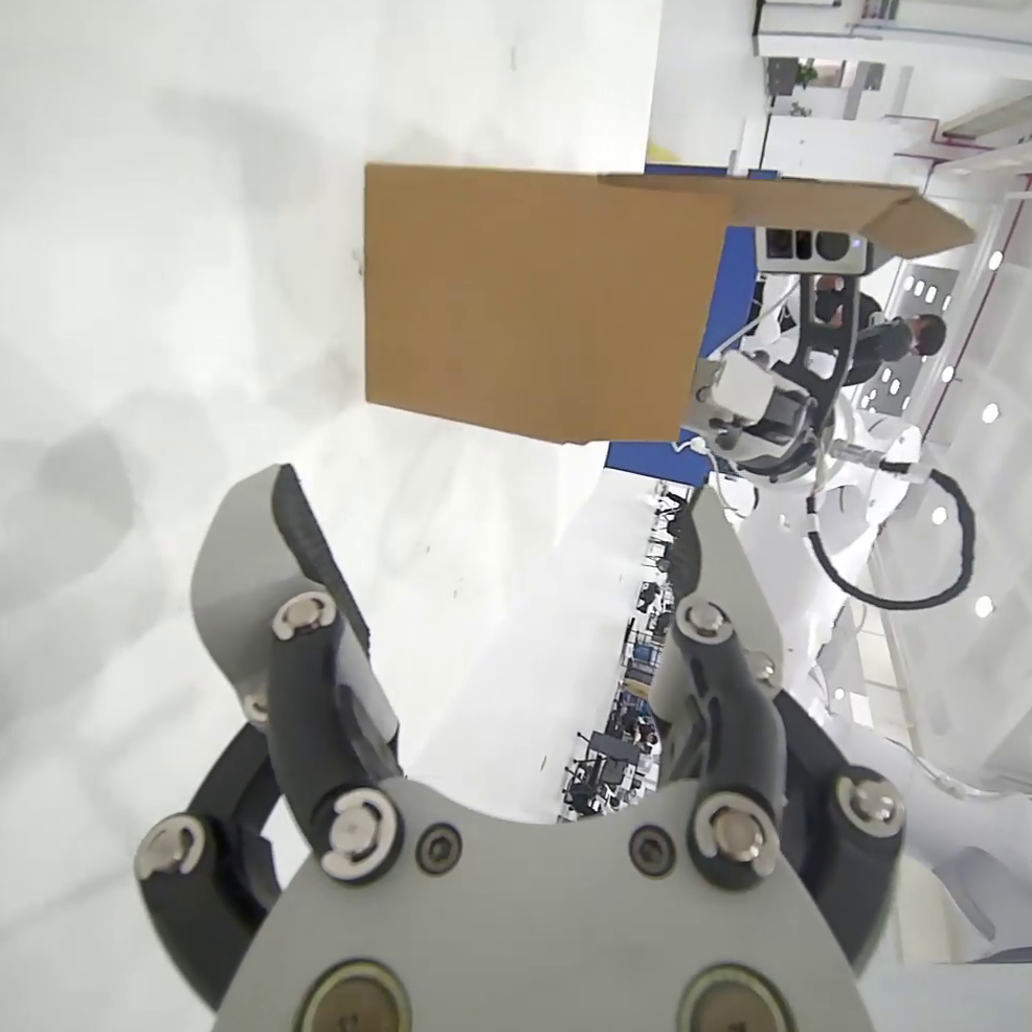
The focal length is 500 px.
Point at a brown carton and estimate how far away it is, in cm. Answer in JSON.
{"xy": [532, 303], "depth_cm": 15.9}
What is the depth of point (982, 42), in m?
4.019
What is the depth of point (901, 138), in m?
6.006
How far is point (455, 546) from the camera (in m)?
0.296
